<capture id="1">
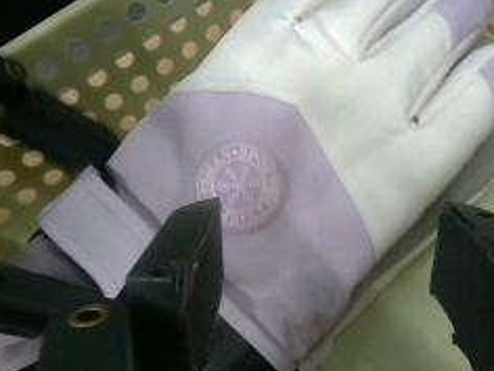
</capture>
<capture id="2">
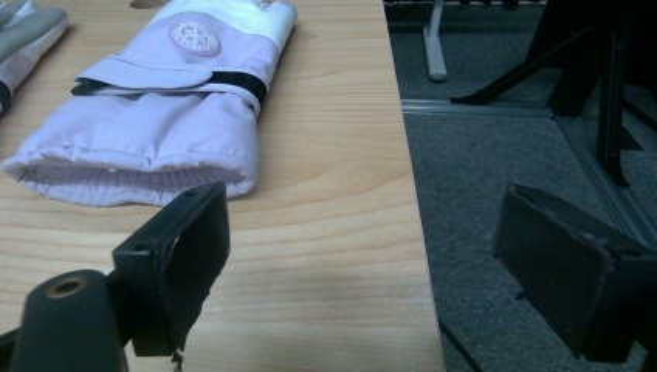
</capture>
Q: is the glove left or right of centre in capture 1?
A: right
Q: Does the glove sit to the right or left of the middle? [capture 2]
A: left
